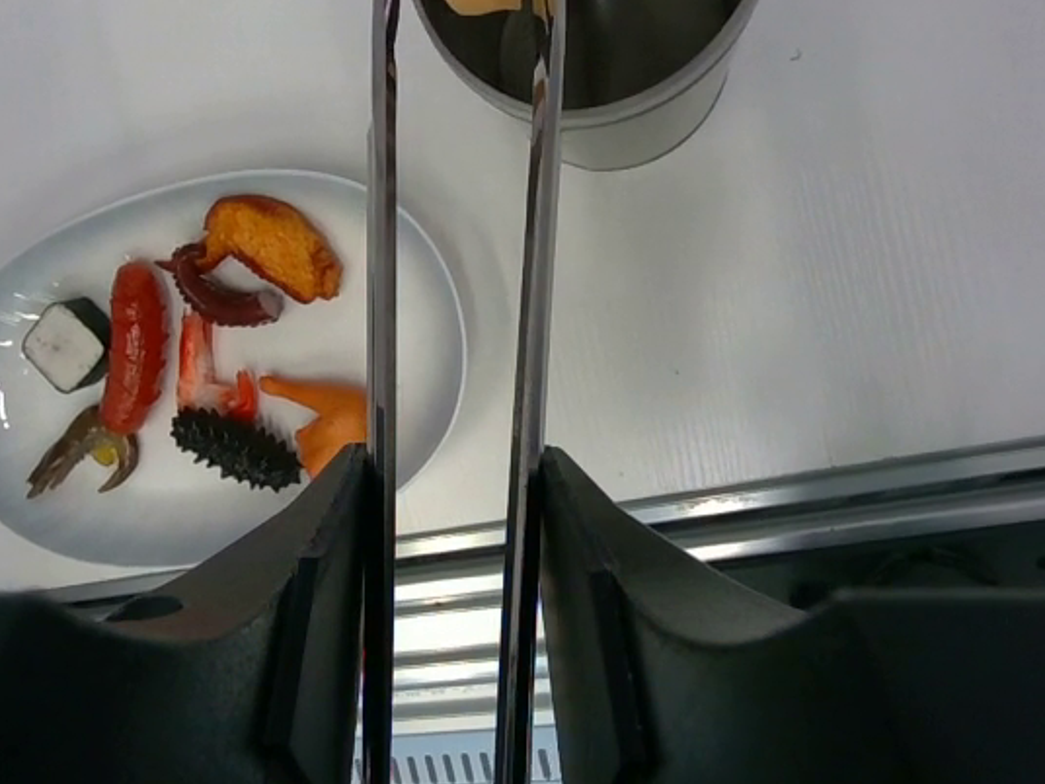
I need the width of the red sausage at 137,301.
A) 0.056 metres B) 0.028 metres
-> B
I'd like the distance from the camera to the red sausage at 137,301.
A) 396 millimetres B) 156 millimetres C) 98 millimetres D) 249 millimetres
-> A
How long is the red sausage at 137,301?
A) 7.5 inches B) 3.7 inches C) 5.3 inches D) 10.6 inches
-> B
